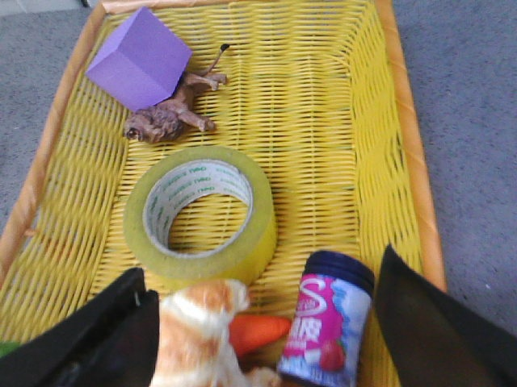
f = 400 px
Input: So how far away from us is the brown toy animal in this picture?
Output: The distance from the camera to the brown toy animal comes out to 13.9 inches.
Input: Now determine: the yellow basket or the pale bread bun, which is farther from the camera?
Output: Out of the yellow basket and the pale bread bun, the one further from the camera is the yellow basket.
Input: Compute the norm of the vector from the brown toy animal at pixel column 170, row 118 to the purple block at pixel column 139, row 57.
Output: The segment joining the brown toy animal and the purple block has a length of 2.2 inches.
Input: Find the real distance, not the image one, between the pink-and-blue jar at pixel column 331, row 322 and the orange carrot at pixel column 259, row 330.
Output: The estimated distance from the orange carrot to the pink-and-blue jar is 2.0 inches.
